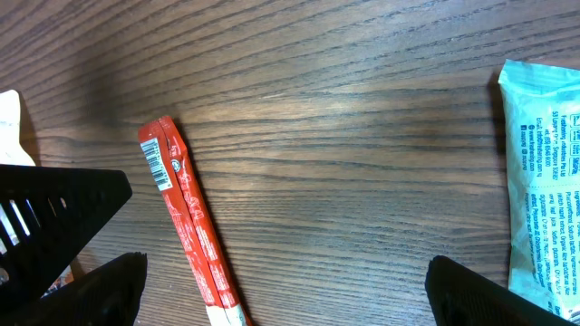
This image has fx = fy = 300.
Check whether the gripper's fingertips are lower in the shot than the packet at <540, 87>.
yes
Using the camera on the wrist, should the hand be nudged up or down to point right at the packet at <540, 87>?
up
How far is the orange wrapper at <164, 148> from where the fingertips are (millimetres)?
around 118 mm
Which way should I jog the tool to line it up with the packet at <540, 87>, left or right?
right
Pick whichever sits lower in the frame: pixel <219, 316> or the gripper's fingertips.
pixel <219, 316>
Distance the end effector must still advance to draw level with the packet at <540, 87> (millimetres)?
around 32 mm
